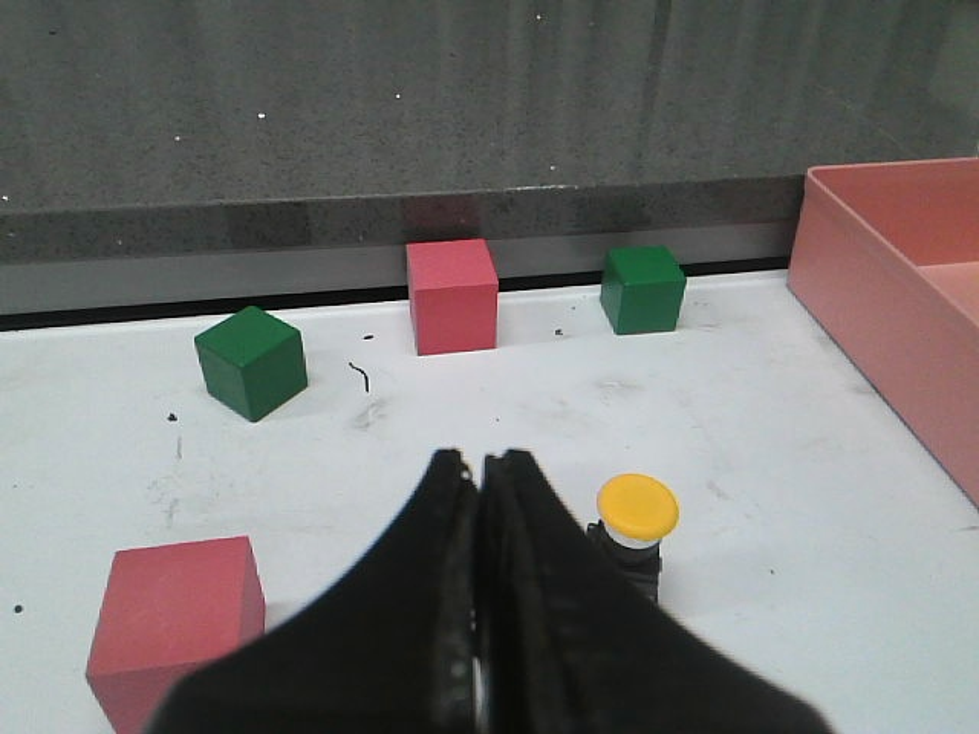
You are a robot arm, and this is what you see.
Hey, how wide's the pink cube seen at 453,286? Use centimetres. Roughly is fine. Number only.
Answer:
6
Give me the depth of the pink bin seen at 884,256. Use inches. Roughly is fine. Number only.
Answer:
20
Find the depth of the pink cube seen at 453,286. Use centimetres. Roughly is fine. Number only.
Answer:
51
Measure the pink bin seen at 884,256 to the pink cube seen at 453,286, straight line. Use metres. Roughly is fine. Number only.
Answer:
0.29
